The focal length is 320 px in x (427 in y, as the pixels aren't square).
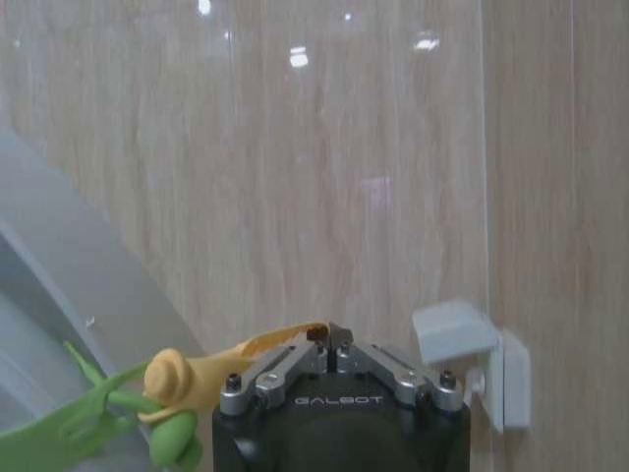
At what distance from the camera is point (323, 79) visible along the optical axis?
62.9 centimetres

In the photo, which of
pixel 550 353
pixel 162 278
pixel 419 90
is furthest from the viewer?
pixel 162 278

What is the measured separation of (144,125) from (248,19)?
281mm

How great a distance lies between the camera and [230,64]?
2.146 ft

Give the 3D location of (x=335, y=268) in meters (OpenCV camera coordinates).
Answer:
(0.038, 0.042, 0.649)

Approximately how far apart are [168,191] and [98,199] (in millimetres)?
174

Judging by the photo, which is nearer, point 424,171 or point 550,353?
point 550,353

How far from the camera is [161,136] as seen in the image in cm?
68.1

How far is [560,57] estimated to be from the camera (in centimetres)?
38.0

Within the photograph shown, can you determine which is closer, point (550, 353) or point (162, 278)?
point (550, 353)

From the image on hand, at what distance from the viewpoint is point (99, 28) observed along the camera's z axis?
710 millimetres

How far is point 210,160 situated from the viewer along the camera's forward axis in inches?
26.28

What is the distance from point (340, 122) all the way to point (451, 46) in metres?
0.23

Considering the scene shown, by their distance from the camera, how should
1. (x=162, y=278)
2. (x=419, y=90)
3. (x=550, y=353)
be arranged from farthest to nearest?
(x=162, y=278)
(x=419, y=90)
(x=550, y=353)

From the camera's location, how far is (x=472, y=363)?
0.53 meters

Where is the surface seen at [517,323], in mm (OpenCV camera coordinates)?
(322, 98, 507)

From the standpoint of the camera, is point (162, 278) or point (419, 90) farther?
point (162, 278)

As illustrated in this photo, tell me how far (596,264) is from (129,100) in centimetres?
82.9

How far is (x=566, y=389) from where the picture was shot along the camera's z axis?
386 millimetres

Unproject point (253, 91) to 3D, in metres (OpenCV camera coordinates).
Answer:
(-0.131, -0.229, 0.648)

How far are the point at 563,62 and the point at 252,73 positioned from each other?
0.52 metres

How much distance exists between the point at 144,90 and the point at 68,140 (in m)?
0.21

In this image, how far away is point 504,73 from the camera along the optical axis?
20.48 inches
